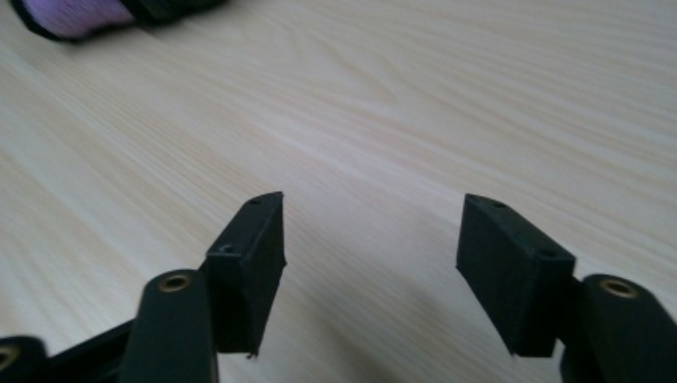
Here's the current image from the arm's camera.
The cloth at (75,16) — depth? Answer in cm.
around 19.1 cm
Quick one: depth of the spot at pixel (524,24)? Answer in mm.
around 205 mm
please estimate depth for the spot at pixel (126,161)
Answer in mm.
around 161 mm
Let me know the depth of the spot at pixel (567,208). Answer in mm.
around 138 mm
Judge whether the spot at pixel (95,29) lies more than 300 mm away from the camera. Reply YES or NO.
NO
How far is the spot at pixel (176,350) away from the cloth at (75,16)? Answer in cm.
around 22.2 cm
